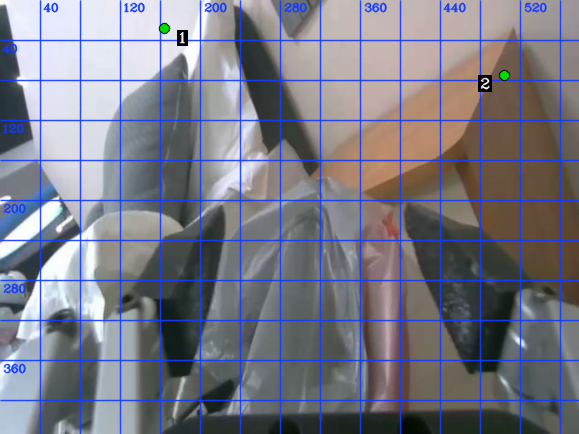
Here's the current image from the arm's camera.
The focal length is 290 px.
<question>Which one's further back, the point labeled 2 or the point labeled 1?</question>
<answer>the point labeled 1</answer>
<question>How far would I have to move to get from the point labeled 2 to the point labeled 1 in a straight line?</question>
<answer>0.955 meters</answer>
